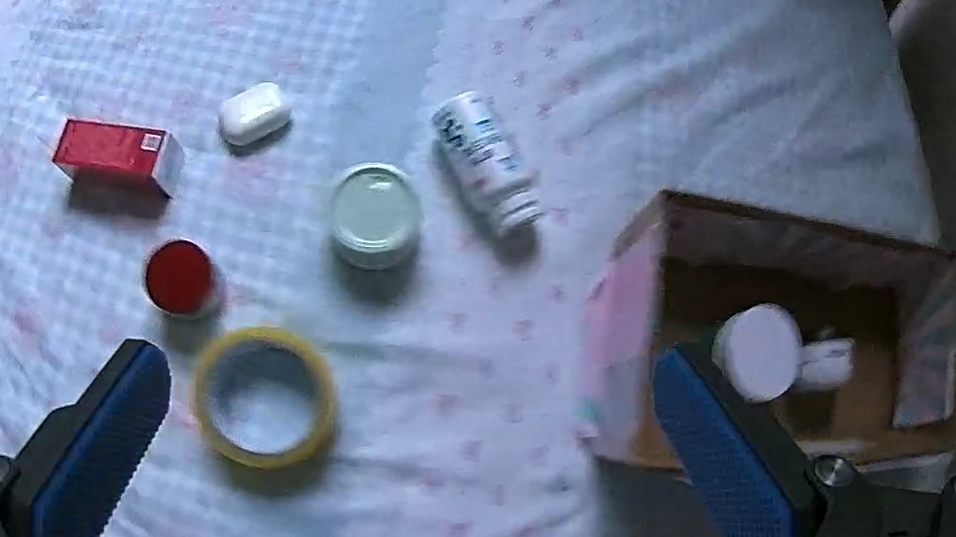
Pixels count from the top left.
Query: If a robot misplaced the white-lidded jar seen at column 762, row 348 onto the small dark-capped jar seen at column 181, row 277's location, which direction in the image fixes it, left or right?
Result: right
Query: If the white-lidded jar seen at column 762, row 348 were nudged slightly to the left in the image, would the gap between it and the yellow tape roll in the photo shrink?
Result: yes
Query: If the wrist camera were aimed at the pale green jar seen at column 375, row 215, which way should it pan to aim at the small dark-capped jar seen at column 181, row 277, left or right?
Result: left
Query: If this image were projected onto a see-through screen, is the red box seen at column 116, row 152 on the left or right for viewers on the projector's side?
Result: left
